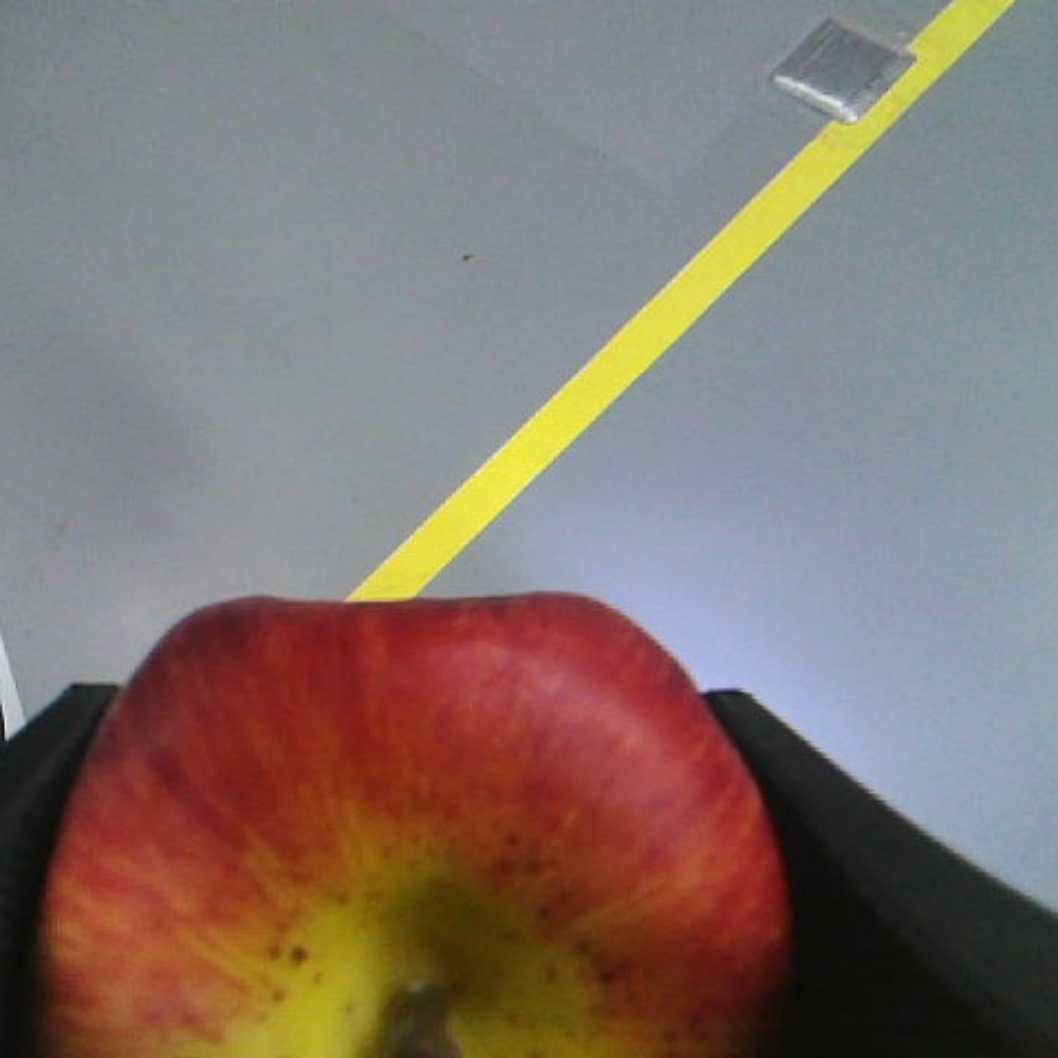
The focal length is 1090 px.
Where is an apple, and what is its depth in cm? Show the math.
Pixel: (419, 827)
Endpoints: (62, 825), (770, 825)
Apparent span = 770 − 62 = 708 px
Actual span ≈ 6.1 cm
Distance = focal length × actual span / apparent span = 1090 × 6.1 / 708 = 9.4 cm
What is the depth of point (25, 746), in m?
0.10
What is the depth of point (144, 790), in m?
0.09
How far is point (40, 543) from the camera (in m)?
1.27
